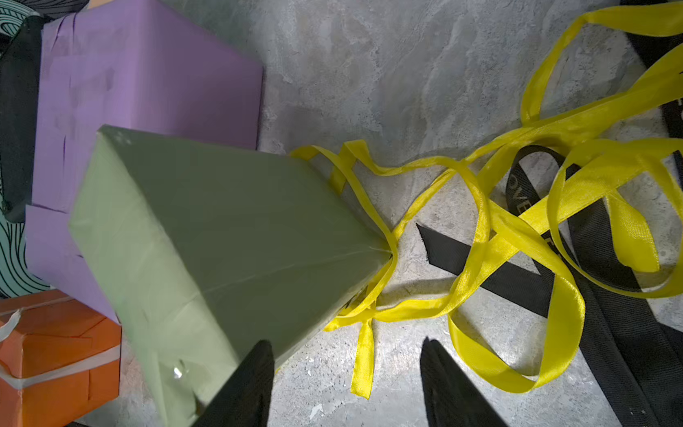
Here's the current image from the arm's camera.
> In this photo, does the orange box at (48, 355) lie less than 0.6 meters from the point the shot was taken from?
yes
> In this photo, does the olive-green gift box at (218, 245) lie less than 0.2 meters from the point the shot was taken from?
yes
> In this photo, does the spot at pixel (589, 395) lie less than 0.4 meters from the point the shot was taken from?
yes
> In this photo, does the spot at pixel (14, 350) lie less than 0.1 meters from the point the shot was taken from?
no
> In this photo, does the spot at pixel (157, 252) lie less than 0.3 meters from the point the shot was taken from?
yes
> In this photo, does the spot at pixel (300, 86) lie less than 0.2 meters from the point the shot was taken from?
no
